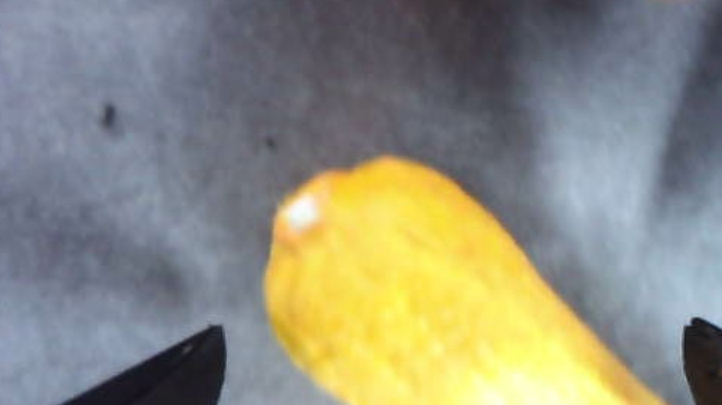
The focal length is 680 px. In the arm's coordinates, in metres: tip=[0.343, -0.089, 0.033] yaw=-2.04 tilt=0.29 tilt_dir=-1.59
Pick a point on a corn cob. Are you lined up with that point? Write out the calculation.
Corn cob: at (476, 401)
Spot straight below the gripper: (457, 344)
Gap right in the picture ≈ -0.001 m
Gap up in the picture ≈ -0.003 m
Picture right, in the arm's axes = (cos(yaw), sin(yaw)) = (cos(-2.04), sin(-2.04)) = (-0.452, -0.892)
Picture up, in the arm's axes = (-sin(yaw), cos(yaw)) = (0.892, -0.452)
Move = gap right × picture right + gap up × picture up = -0.001 × (-0.452, -0.892) + (-0.003) × (0.892, -0.452) = (-0.002, 0.002) m
Target = tip + move = (0.343, -0.089) + (-0.002, 0.002) = (0.341, -0.087) m
Distance to move = √((-0.002)² + 0.002²) = 0.003 m
Lined up (within 0.02 m)? 0.003 < 0.02, so yes
